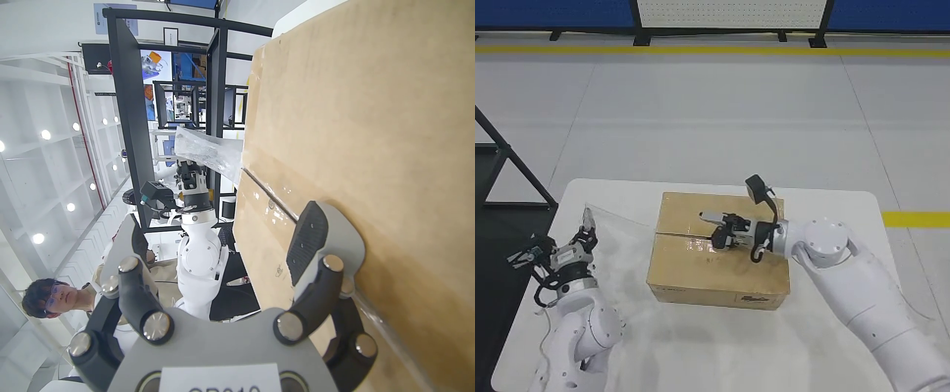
(1) i need the depth for pixel <348, 278>
Solution: about 7.4 cm
(2) What's nearer the camera in this picture, the brown cardboard box @ <352, 149> or pixel <296, 34>?
Solution: the brown cardboard box @ <352, 149>
(3) Depth of pixel <79, 20> from the viewer?
Solution: about 282.9 cm
